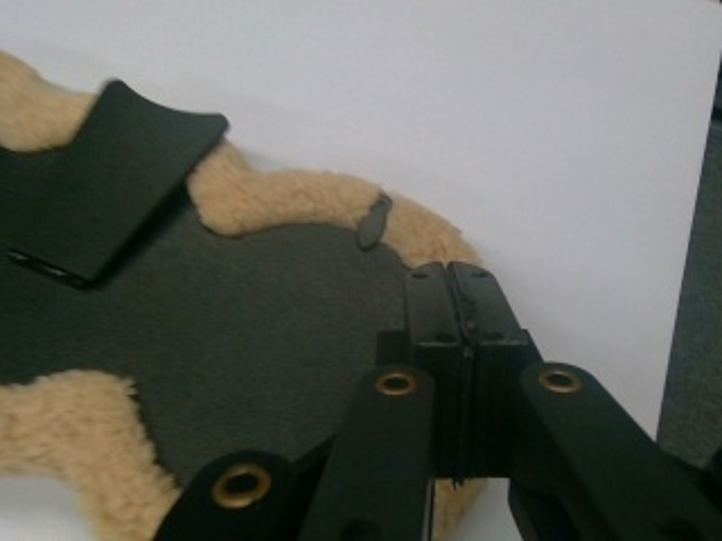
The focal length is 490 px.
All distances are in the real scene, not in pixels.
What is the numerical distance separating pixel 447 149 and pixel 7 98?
169 mm

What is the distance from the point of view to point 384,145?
0.710 feet

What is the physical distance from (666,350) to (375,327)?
0.111 metres

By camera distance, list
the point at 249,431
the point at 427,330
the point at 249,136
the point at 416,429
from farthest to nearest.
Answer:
1. the point at 249,136
2. the point at 249,431
3. the point at 427,330
4. the point at 416,429

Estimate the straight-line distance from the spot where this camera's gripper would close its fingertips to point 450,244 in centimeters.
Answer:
5.0

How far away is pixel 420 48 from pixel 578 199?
111 millimetres

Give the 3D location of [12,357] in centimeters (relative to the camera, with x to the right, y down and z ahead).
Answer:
(-9.8, 2.5, 14.7)

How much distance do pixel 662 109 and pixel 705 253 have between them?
3.168ft

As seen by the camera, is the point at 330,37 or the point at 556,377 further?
the point at 330,37

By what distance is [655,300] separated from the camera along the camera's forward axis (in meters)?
0.179

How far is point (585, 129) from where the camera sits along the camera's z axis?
218mm

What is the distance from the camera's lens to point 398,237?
160 mm

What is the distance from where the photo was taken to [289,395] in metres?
0.139

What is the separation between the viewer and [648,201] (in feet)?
0.655

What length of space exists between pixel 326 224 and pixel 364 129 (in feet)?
0.250

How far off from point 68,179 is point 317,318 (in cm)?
9.7

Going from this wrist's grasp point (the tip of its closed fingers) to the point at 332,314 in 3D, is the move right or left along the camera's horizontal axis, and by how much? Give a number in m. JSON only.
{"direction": "left", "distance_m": 0.027}

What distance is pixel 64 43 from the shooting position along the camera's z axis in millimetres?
246

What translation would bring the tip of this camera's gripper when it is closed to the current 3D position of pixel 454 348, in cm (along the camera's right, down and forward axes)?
(-0.3, 0.6, -3.3)

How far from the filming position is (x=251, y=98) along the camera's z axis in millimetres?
230

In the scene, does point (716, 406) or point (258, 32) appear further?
point (716, 406)

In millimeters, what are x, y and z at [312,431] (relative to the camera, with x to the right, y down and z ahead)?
(-12, 42, 128)

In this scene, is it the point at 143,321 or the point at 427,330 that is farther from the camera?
the point at 143,321

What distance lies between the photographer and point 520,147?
0.215 m

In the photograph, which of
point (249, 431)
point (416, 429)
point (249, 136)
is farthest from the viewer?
point (249, 136)

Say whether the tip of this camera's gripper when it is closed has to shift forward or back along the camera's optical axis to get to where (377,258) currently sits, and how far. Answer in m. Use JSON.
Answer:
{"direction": "forward", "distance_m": 0.049}

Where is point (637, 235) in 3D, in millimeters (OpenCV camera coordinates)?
(114, -14, 193)
